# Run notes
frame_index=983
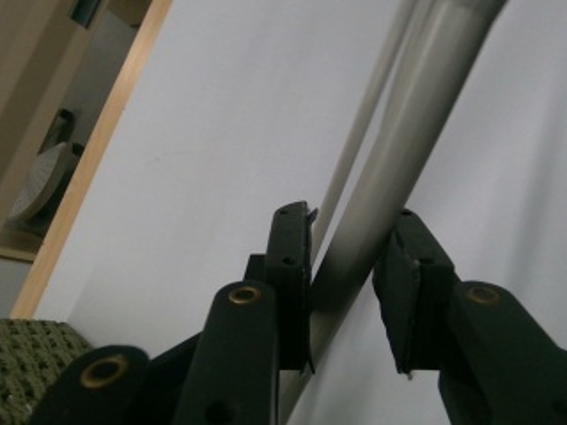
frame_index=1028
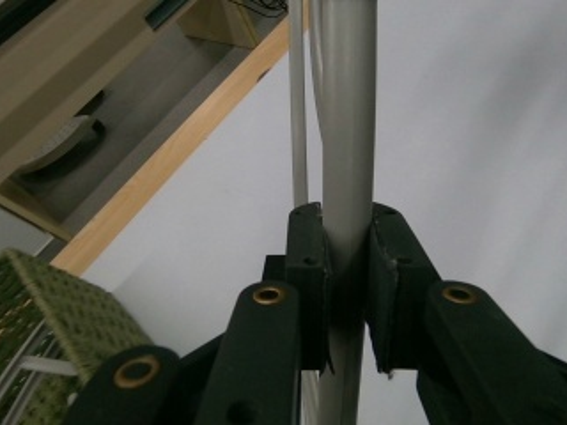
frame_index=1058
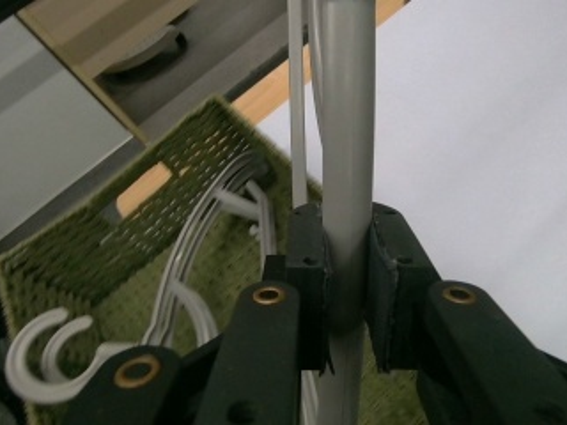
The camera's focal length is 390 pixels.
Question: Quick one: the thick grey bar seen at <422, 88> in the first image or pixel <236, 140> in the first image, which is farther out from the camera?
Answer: pixel <236, 140> in the first image

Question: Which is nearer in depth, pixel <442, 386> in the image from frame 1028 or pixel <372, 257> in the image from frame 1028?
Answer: pixel <442, 386> in the image from frame 1028

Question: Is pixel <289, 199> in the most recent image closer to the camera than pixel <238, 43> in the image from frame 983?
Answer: no

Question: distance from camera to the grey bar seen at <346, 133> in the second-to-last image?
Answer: ~83 millimetres

